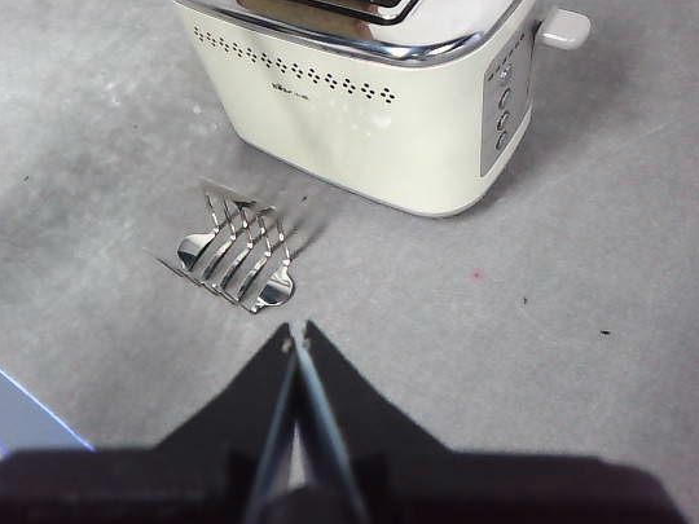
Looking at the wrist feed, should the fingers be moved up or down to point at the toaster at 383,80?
up

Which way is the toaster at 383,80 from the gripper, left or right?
right

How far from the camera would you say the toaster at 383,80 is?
roughly 34.3 cm

